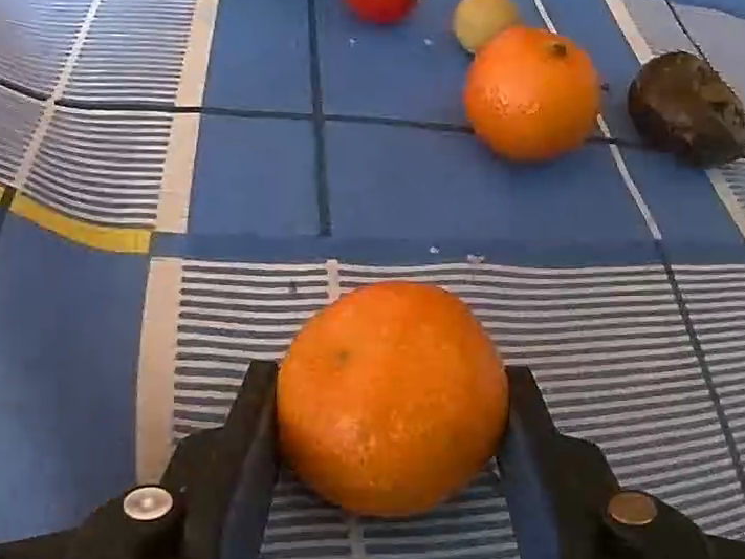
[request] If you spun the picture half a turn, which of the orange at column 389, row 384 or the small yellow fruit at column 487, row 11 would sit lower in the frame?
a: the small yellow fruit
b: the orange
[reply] a
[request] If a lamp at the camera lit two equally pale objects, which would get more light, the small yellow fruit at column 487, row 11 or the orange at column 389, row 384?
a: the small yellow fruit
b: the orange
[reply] b
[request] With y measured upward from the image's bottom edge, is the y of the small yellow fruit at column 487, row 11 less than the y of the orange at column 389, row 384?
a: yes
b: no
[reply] b
